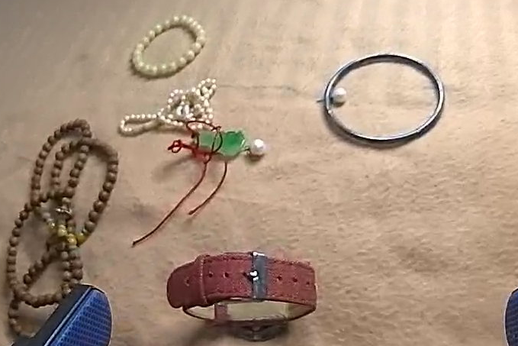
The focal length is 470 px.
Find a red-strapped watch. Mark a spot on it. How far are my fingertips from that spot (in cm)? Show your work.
Where the fingertips would meet: at (312, 280), depth ≈ 12.9 cm
Red-strapped watch: at (252, 292), depth ≈ 16.8 cm
Forward = object depth - fingertip depth = 16.8 - 12.9 = 3.9 cm
Right of the fingertips ≈ -2.2 cm
Down from the fingertips ≈ 1.6 cm
Distance = sqrt(forward^2 + right^2 + down^2) = sqrt(3.9^2 + (-2.2)^2 + 1.6^2) = 4.8 cm
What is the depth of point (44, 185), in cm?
27.8
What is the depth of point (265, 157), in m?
0.26
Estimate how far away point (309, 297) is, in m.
0.18
